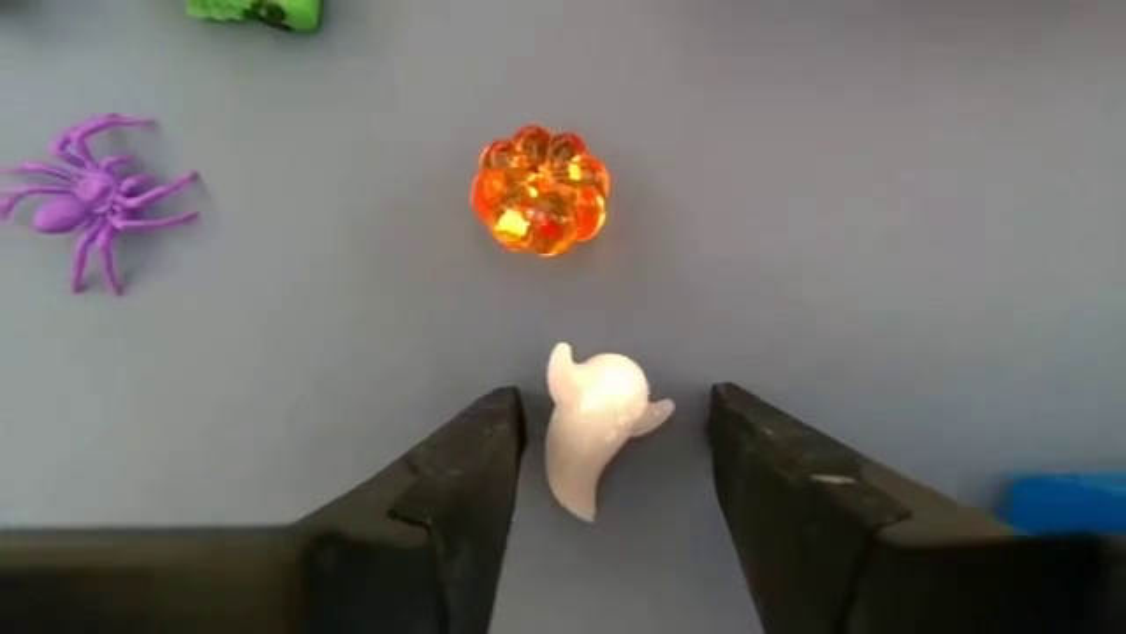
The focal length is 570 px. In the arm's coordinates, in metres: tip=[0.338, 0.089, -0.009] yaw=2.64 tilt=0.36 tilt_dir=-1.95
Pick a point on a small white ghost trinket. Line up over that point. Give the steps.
Small white ghost trinket: at (592, 432)
Where the gripper would land: (615, 410)
Offset right in the image ≈ -0.005 m
Offset up in the image ≈ -0.002 m
Image right, in the arm's axes = (cos(yaw), sin(yaw)) = (cos(2.64), sin(2.64)) = (-0.877, 0.481)
Image up, in the arm's axes = (-sin(yaw), cos(yaw)) = (-0.481, -0.877)
Move = offset right × image right + offset up × image up = -0.005 × (-0.877, 0.481) + (-0.002) × (-0.481, -0.877) = (0.005, -0.001) m
Goal = tip + move = (0.338, 0.089) + (0.005, -0.001) = (0.343, 0.088) m
Distance to move = √(0.005² + (-0.001)²) = 0.005 m
Lined up before moving (within 0.02 m)? 0.005 < 0.02, so yes
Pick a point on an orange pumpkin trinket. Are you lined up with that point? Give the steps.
Orange pumpkin trinket: at (541, 187)
Where the gripper would land: (615, 410)
Offset right in the image ≈ -0.013 m
Offset up in the image ≈ 0.038 m
Image right, in the arm's axes = (cos(yaw), sin(yaw)) = (cos(2.64), sin(2.64)) = (-0.877, 0.481)
Image up, in the arm's axes = (-sin(yaw), cos(yaw)) = (-0.481, -0.877)
Move = offset right × image right + offset up × image up = -0.013 × (-0.877, 0.481) + 0.038 × (-0.481, -0.877) = (-0.007, -0.040) m
Goal = tip + move = (0.338, 0.089) + (-0.007, -0.040) = (0.331, 0.049) m
Distance to move = √((-0.007)² + (-0.040)²) = 0.041 m
Lined up (within 0.02 m)? 0.041 ≥ 0.02, so no
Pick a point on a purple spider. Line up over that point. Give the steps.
Purple spider: at (88, 191)
Where the gripper would land: (615, 410)
Offset right in the image ≈ -0.094 m
Offset up in the image ≈ 0.040 m
Image right, in the arm's axes = (cos(yaw), sin(yaw)) = (cos(2.64), sin(2.64)) = (-0.877, 0.481)
Image up, in the arm's axes = (-sin(yaw), cos(yaw)) = (-0.481, -0.877)
Move = offset right × image right + offset up × image up = -0.094 × (-0.877, 0.481) + 0.040 × (-0.481, -0.877) = (0.063, -0.080) m
Goal = tip + move = (0.338, 0.089) + (0.063, -0.080) = (0.401, 0.009) m
Distance to move = √(0.063² + (-0.080)²) = 0.102 m
Lined up before moving (within 0.02 m)? 0.102 ≥ 0.02, so no
